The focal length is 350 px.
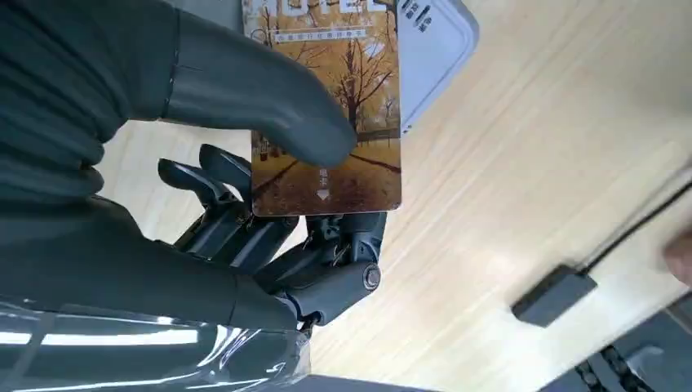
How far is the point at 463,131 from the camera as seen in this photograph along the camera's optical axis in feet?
0.68

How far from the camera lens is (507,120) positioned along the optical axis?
21.0 centimetres

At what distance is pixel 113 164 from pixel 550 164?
0.894 ft

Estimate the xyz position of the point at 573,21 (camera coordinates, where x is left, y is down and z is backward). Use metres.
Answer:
(-0.117, -0.092, -0.181)

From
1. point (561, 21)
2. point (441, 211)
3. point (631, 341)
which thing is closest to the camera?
point (561, 21)

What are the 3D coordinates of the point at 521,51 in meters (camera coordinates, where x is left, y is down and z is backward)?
(-0.092, -0.077, -0.185)

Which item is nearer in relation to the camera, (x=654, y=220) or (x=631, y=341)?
(x=654, y=220)

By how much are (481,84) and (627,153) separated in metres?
0.15

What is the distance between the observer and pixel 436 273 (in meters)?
0.29

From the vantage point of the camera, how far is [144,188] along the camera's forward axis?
0.20 metres

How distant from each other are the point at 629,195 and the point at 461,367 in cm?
25.1

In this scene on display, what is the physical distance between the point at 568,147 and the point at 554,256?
0.12 metres

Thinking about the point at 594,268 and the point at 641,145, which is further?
the point at 594,268

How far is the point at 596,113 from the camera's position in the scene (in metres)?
0.22

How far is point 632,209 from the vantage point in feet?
0.99

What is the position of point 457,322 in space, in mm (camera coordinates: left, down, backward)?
(-108, 122, -345)

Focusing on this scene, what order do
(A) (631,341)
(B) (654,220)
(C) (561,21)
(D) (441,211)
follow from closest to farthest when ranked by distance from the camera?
(C) (561,21), (D) (441,211), (B) (654,220), (A) (631,341)

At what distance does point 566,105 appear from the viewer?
0.21m

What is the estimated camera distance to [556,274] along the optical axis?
326 millimetres

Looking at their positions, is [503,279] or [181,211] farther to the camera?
[503,279]

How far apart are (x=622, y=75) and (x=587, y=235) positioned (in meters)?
0.15

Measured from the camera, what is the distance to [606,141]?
0.24m

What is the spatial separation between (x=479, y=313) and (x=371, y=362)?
11.7 centimetres
